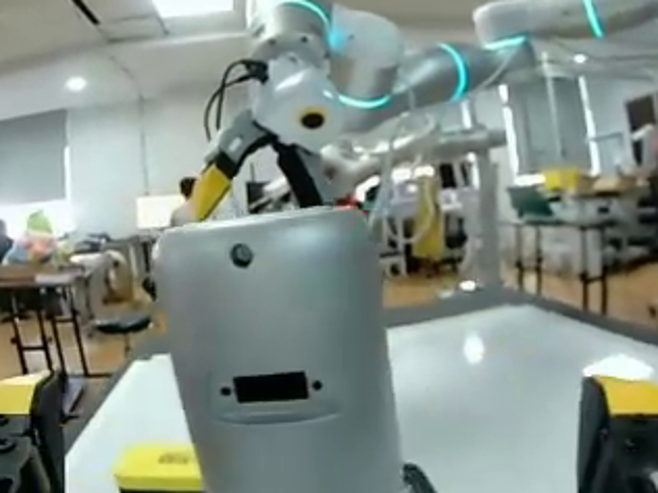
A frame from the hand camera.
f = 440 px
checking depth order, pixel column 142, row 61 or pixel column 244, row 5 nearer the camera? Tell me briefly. Looks like pixel column 244, row 5.
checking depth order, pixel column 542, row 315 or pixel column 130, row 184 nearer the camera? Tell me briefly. Looks like pixel column 542, row 315.
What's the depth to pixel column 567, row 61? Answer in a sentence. It's 417 cm away.
